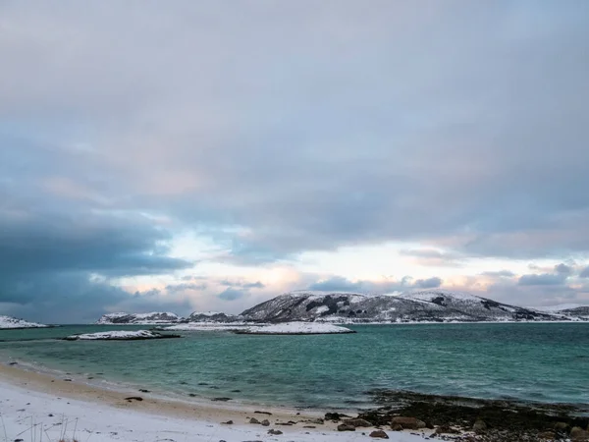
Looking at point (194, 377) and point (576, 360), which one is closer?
point (194, 377)

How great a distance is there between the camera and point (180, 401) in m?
25.4

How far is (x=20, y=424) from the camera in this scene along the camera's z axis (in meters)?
14.5

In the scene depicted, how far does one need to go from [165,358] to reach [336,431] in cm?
4318

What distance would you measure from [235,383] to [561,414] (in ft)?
74.1

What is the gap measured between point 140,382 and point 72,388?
19.0 feet

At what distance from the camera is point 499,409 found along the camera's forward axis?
2333 centimetres

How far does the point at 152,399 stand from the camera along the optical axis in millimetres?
25469

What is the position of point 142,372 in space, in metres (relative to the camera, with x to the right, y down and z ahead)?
(-14.67, 14.67, 39.41)

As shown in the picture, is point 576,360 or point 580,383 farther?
point 576,360

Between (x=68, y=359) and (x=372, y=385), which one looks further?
(x=68, y=359)

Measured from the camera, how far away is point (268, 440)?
1389 centimetres

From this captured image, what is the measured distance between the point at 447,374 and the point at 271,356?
1124 inches

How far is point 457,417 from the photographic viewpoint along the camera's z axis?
20.8m

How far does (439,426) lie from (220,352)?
171 feet

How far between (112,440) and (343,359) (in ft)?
146

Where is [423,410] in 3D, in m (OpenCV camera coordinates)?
(7.16, 10.49, 22.61)

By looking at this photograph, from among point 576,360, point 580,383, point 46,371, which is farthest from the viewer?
point 576,360

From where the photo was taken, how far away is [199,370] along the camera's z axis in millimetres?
41344

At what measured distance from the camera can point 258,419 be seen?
800 inches

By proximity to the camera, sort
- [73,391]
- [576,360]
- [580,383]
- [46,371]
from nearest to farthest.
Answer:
1. [73,391]
2. [580,383]
3. [46,371]
4. [576,360]

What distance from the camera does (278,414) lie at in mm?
21812

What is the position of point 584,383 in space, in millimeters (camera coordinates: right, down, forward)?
(23429, 13122, 32906)
